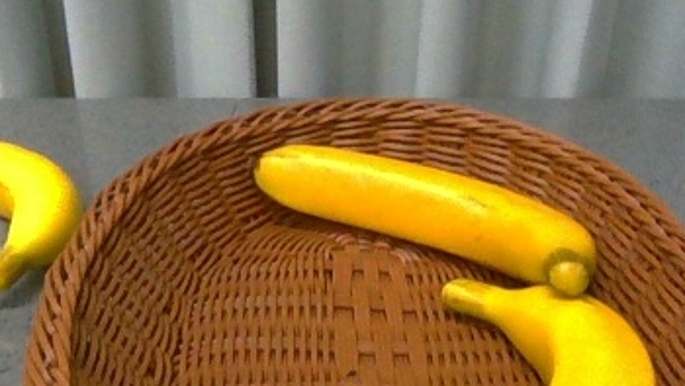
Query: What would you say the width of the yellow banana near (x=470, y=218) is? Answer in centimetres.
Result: ~3.9 centimetres
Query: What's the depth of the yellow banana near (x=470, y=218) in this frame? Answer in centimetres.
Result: ~37.2 centimetres
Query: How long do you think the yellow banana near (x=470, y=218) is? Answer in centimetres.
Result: ~17.3 centimetres
